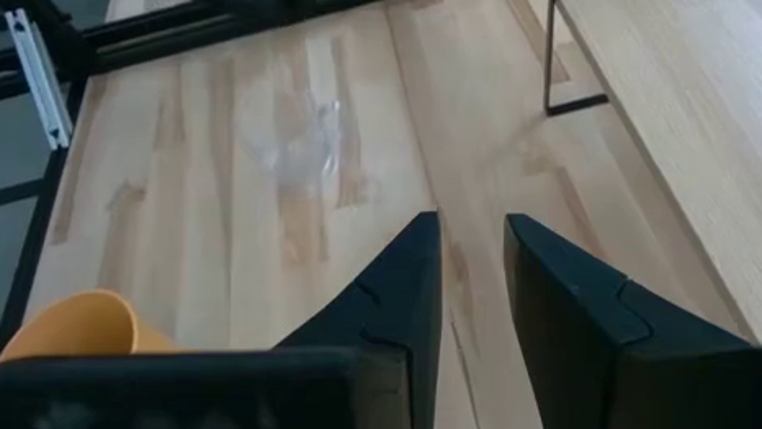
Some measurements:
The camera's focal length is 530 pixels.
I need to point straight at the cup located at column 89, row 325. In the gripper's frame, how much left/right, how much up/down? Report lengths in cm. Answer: The gripper should go 23.4 centimeters to the left and 17.1 centimeters down.
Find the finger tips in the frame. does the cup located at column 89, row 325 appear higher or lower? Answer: In the frame, the cup located at column 89, row 325 appears lower than the finger tips.
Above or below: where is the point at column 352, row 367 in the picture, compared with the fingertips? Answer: The point at column 352, row 367 appears below the fingertips in the picture.
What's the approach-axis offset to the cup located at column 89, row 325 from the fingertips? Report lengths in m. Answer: 0.182 meters or so.
